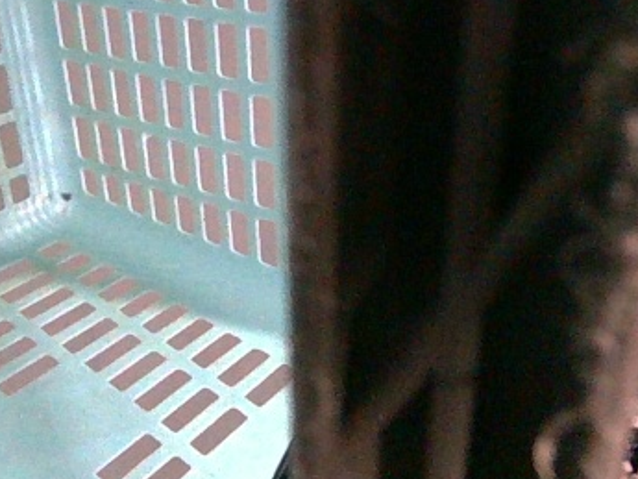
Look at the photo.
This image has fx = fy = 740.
Order pixel [102, 202] and pixel [184, 448] by distance to the camera: which is closest?
=> Pixel [184, 448].
please estimate depth for pixel [93, 437]
Round it. Don't use digits.
=> Twenty-six centimetres.
Distance of pixel [95, 359] from the lens? Round it. Don't use digits.
=> Twenty-nine centimetres.
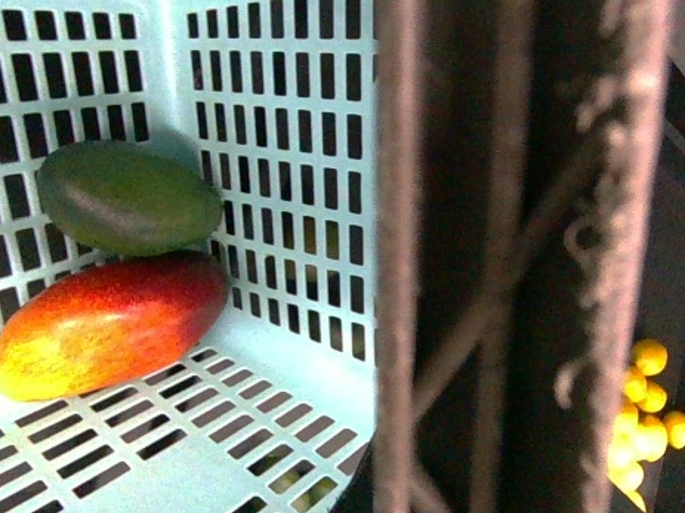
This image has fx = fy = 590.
please estimate depth for the mango at [107, 324]
Round it. Don't use digits.
=> Twenty-seven centimetres.
Distance of the avocado at [127, 200] from the lens? Round it. Don't use digits.
=> Twenty-seven centimetres.
